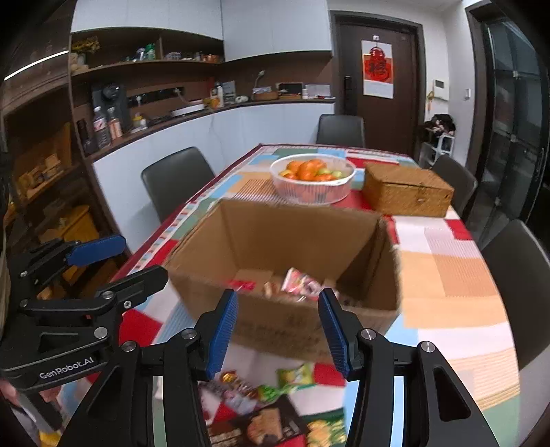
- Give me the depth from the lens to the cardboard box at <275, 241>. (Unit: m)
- 0.320 metres.
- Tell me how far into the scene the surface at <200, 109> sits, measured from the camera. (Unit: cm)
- 127.2 centimetres.
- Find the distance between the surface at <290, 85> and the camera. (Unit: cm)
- 173.6 centimetres.
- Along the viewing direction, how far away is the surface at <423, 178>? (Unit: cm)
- 48.4 centimetres.
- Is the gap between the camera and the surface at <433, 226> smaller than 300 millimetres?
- No.
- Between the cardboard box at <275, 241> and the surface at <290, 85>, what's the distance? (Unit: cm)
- 209.2 centimetres.
